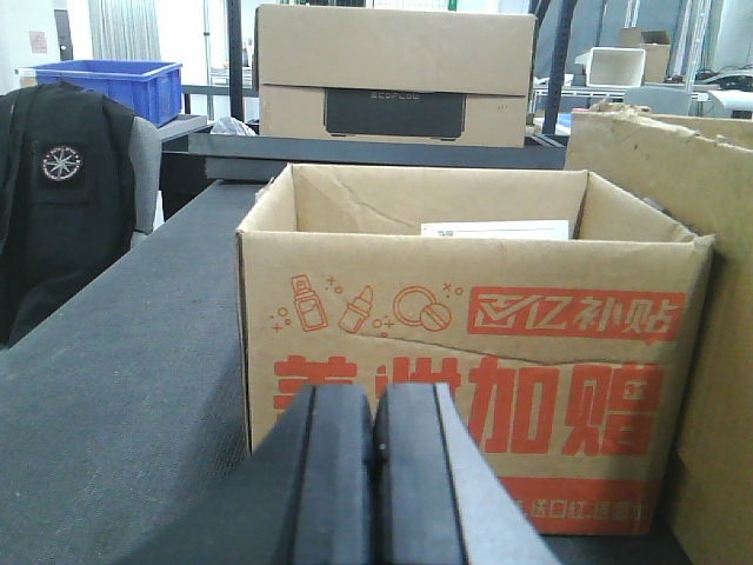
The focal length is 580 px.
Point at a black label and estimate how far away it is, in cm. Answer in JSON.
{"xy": [395, 115], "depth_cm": 107.0}
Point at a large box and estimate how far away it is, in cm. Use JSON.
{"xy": [671, 300], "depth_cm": 26.7}
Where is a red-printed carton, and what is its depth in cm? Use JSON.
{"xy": [472, 353], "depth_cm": 27.6}
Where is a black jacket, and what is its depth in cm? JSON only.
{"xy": [58, 199], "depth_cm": 111.7}
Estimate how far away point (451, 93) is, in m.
1.071
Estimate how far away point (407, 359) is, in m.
0.281
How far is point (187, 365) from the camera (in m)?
0.457
